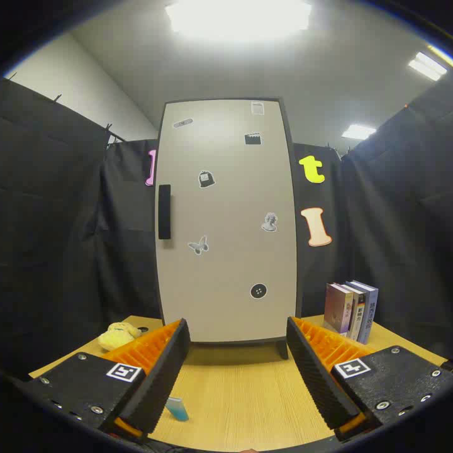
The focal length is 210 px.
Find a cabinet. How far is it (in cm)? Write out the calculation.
Pixel: (227, 219)
Endpoints: (156, 221), (296, 221)
Size in the image = 296 - 156 = 140 px
Physical size ≈ 35.1 cm
Depth = focal length · physical size / size in the image = 210 · 35.1 / 140 = 52.6 cm
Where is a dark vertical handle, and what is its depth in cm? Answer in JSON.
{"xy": [165, 211], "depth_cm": 48.9}
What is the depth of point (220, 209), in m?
0.503
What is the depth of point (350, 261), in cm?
114.8
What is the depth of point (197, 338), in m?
0.503
